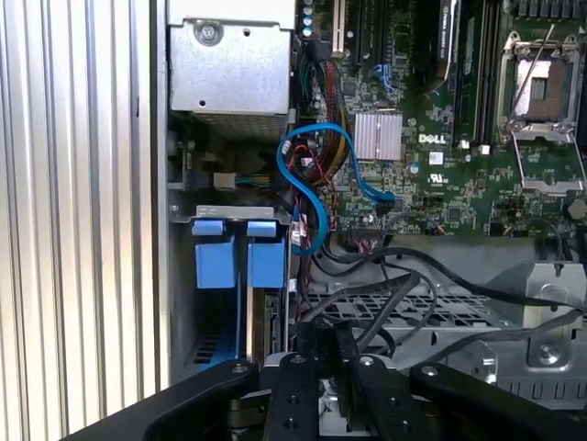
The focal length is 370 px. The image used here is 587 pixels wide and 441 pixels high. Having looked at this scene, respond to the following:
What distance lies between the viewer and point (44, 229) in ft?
1.137

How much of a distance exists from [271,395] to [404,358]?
8.80 inches

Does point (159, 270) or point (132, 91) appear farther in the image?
point (132, 91)

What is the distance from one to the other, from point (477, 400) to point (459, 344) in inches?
7.86

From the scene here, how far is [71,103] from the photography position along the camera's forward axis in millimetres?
337

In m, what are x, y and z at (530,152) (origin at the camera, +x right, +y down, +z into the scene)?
(0.233, -0.072, 0.353)

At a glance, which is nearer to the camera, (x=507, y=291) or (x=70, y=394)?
(x=507, y=291)

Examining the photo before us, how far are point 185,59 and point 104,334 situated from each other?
0.293 meters

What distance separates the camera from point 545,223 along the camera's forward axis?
36.0cm

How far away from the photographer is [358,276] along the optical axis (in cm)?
36.7

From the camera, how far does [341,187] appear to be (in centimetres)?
34.5

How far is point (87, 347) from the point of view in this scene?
1.180 feet

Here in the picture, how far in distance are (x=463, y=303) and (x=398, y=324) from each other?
94 millimetres

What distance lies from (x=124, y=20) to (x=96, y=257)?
22.5cm

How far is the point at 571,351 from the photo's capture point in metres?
0.290

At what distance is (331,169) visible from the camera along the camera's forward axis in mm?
286

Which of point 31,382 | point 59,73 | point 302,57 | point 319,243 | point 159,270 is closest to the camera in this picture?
point 159,270

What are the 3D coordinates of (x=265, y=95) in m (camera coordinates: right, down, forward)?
(-0.014, -0.069, 0.192)

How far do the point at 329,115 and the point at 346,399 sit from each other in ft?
0.701

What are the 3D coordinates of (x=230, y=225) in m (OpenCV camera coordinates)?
(-0.037, 0.000, 0.216)

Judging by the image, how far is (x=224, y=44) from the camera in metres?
0.188

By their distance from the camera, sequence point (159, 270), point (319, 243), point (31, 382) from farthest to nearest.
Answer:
point (31, 382) → point (319, 243) → point (159, 270)

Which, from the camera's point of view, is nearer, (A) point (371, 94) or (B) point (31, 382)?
(A) point (371, 94)
